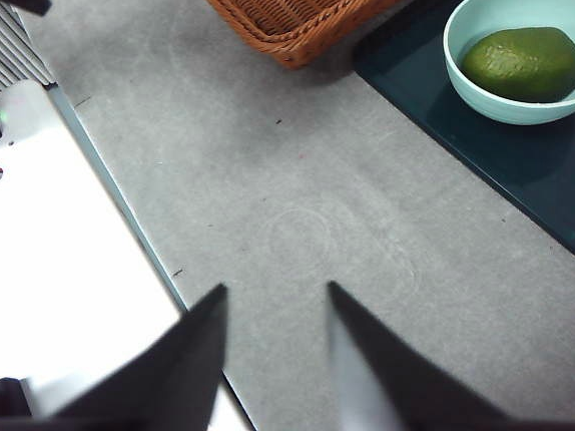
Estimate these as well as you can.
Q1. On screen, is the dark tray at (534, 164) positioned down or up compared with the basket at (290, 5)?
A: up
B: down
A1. B

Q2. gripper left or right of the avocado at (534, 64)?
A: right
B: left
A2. B

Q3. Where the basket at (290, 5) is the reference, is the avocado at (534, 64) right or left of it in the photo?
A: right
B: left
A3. A

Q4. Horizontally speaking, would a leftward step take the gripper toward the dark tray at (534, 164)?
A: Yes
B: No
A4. B

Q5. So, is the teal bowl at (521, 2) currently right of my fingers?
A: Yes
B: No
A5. A

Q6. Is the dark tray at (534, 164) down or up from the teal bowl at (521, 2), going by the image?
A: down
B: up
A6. A

